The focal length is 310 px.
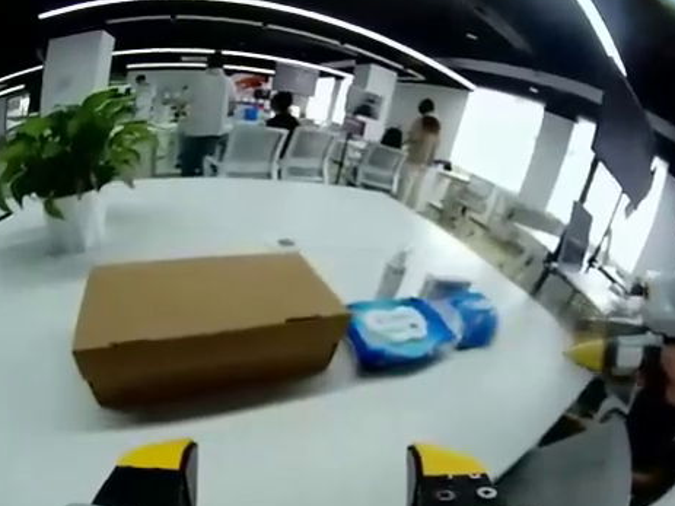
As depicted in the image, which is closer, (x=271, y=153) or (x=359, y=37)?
(x=271, y=153)

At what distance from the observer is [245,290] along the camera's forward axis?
341 millimetres

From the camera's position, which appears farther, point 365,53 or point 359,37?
point 365,53

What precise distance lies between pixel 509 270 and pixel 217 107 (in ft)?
12.21

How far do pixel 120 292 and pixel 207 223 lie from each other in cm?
45.1

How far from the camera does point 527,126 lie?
4296 mm

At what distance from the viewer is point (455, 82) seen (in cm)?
522.0

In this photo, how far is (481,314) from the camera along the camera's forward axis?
0.53 m

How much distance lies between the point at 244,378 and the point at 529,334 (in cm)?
65.8

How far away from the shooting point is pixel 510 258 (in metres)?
3.98

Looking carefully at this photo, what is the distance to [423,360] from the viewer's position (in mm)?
451

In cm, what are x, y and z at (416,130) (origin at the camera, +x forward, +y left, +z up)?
(346.4, -97.2, 150.2)

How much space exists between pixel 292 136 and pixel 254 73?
500.9 cm

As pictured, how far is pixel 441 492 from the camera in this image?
0.214ft

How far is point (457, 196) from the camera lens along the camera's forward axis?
4741 millimetres

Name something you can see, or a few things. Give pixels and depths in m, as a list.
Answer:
- plain brown cardboard shoe box [203,324]: 0.272 m
- white pot [76,223]: 0.450 m

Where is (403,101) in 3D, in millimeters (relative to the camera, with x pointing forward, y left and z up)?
(6337, -1550, 3486)

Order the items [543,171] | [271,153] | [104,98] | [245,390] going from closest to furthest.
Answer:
[245,390] → [104,98] → [271,153] → [543,171]
